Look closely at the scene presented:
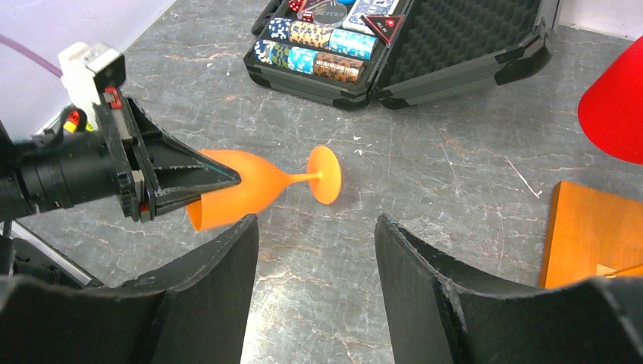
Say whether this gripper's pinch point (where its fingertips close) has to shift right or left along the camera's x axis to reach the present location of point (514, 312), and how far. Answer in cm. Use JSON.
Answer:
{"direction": "right", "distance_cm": 2.9}

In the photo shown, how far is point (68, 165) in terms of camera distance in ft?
0.792

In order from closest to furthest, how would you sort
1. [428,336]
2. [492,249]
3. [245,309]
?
[428,336], [245,309], [492,249]

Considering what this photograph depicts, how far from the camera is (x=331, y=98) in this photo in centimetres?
49.6

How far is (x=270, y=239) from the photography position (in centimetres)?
43.8

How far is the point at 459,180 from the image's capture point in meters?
0.445

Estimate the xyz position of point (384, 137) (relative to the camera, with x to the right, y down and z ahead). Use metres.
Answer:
(0.097, -0.068, 0.488)

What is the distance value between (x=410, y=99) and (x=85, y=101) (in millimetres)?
360

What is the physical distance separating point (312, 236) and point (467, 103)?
1.018 feet

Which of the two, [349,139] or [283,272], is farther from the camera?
[349,139]

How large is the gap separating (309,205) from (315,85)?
0.587 ft

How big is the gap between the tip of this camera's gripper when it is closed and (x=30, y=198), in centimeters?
22.1

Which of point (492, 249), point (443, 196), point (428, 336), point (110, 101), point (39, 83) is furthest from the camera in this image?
point (39, 83)

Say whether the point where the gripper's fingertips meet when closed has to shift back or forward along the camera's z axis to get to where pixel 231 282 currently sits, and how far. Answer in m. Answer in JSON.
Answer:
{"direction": "back", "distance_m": 0.047}

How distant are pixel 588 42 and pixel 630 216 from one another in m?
0.313

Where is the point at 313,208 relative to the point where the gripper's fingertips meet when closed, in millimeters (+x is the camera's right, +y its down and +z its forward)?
(-7, 19, 301)

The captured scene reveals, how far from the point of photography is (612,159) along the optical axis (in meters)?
0.434

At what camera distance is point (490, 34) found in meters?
0.379

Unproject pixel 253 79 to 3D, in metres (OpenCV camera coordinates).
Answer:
(-0.110, -0.172, 0.541)

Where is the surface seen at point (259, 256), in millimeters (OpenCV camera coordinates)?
(-79, 96, 429)

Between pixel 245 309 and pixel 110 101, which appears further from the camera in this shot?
pixel 110 101

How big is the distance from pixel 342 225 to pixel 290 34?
313mm

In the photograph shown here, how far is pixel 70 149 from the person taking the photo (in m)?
0.245

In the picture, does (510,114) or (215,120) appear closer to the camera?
(510,114)

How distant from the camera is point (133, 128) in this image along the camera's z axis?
266 mm

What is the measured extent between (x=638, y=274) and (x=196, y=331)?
42.5 cm

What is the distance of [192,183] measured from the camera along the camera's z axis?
0.959ft
